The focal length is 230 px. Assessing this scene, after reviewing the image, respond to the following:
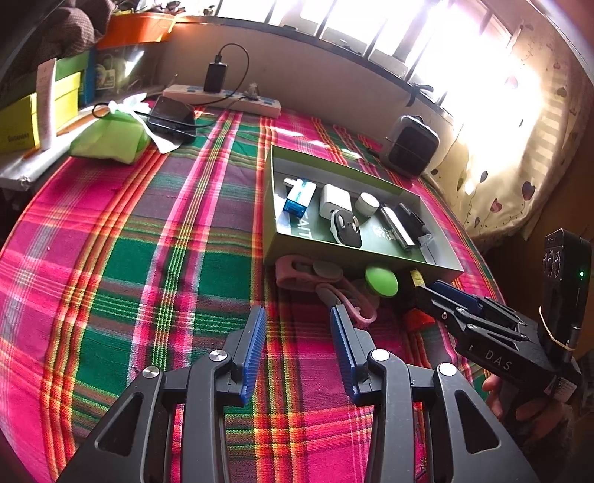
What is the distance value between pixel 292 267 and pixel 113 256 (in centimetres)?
13.7

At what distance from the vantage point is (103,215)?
145 millimetres

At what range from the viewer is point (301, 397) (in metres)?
0.121

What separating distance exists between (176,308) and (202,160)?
0.181 m

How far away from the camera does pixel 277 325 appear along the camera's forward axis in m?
0.149

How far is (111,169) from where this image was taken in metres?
0.178

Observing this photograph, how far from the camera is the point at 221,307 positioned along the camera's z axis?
143mm

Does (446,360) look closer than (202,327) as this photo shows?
No

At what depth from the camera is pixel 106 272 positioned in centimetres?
12.1

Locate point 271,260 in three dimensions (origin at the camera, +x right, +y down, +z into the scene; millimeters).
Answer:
(-18, 6, 170)

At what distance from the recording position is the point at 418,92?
473mm

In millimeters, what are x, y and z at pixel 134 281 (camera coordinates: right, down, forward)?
(-111, 20, 128)

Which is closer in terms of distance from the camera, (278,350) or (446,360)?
(278,350)

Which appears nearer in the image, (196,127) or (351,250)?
(351,250)

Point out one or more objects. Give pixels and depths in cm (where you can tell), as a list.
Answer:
- phone (170,115)
- green box lid tray (271,241): 15.6 cm
- green round lid (380,280): 16.8 cm
- pink strap (315,276): 16.1 cm
- green tissue pack (111,139)

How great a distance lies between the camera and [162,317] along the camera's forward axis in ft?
0.401

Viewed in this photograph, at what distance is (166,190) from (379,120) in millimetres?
607

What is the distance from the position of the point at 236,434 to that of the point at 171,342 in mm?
66
